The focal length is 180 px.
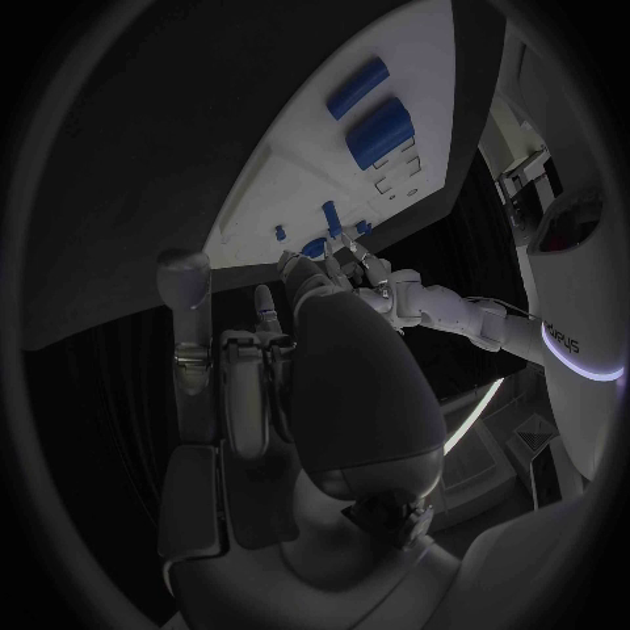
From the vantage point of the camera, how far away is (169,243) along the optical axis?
0.526 feet

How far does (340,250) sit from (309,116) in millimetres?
422

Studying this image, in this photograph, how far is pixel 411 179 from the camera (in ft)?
0.752

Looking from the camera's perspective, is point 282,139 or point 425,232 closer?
point 282,139

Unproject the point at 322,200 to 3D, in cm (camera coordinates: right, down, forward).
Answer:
(1.4, -11.6, 20.6)

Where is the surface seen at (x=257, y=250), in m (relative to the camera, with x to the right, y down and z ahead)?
(-0.090, -0.087, 0.286)

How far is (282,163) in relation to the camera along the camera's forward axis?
12.8 cm

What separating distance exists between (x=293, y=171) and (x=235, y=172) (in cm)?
5.3

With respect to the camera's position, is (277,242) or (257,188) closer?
(257,188)

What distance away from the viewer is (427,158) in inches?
7.49

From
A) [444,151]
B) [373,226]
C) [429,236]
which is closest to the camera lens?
[444,151]

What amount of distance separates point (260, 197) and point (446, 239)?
1.504 m

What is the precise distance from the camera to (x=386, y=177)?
189 millimetres

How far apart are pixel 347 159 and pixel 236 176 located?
115 mm

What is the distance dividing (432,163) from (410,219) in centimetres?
30.0

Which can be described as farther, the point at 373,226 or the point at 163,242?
the point at 373,226

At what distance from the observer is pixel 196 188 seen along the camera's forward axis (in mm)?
122

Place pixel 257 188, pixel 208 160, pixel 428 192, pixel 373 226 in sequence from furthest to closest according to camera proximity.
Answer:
pixel 373 226 > pixel 428 192 > pixel 257 188 > pixel 208 160

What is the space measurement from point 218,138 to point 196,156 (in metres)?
0.021

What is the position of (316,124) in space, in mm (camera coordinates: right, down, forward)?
(5, -122, 111)

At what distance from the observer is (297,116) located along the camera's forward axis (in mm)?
99

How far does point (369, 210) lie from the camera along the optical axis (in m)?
0.306

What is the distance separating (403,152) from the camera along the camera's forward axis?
0.154 m
